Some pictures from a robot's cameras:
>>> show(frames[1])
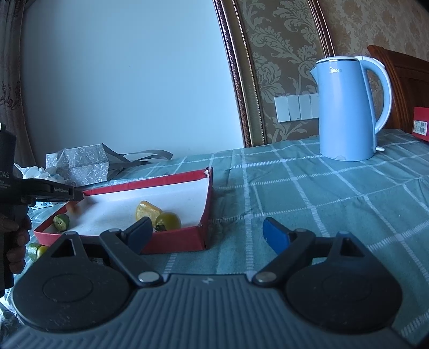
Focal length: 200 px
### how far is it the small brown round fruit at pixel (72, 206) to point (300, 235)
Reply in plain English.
Somewhere around 452 millimeters.

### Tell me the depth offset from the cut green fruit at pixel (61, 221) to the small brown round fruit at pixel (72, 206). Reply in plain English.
by 69 millimeters

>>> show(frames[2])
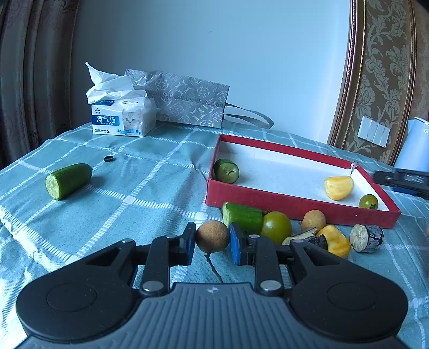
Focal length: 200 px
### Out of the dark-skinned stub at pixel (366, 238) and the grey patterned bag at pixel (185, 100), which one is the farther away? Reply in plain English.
Looks like the grey patterned bag.

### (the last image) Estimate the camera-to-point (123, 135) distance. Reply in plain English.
400 millimeters, roughly.

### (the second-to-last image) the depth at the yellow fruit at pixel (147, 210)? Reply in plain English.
Estimated at 288 millimeters.

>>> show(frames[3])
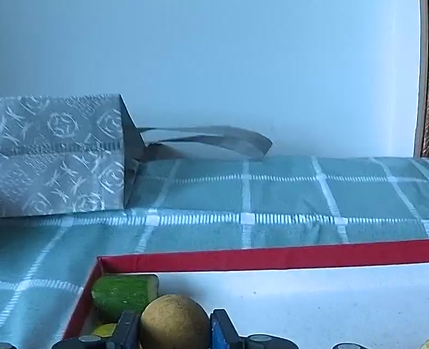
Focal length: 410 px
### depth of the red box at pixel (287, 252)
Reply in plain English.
Approximately 282 millimeters.

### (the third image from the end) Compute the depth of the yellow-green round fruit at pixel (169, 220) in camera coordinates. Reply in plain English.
Close to 240 millimeters.

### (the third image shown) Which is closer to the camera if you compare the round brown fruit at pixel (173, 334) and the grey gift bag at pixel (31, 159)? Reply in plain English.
Closer: the round brown fruit

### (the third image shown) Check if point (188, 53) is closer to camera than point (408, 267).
no

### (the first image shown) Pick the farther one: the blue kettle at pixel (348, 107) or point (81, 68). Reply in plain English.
Point (81, 68) is further.

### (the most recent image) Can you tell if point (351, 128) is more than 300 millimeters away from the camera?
yes

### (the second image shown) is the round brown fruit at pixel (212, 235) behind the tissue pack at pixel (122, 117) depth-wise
no

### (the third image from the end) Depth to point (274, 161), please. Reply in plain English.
I'd say 451 millimeters.

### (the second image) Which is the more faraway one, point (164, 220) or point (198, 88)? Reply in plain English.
Farther: point (198, 88)

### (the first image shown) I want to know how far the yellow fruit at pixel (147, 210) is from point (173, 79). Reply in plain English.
They're about 615 millimeters apart.

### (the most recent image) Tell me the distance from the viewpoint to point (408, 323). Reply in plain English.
The camera is 240 millimeters from point (408, 323).

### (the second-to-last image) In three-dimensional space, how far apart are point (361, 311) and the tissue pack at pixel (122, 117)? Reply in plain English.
It's about 443 millimeters.

